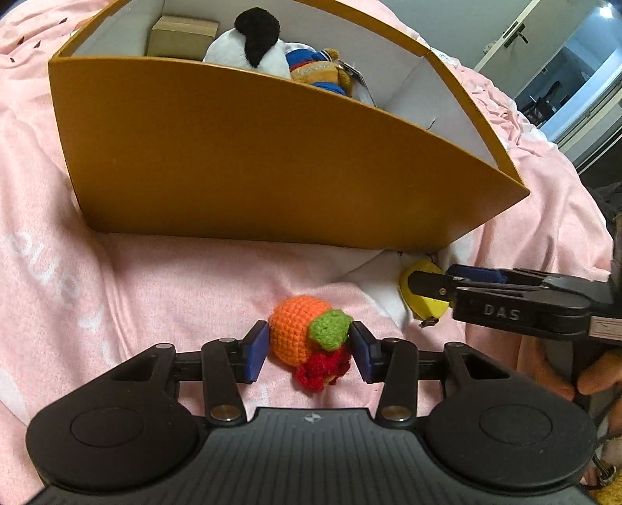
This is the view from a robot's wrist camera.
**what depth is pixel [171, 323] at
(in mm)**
It's 138 mm away.

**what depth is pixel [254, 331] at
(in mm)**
It's 129 mm away.

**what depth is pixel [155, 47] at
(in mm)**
It's 176 mm away.

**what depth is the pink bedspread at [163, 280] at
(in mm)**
It's 146 mm away.

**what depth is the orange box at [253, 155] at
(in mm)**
It's 119 mm away.

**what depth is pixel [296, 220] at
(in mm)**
It's 174 mm away.

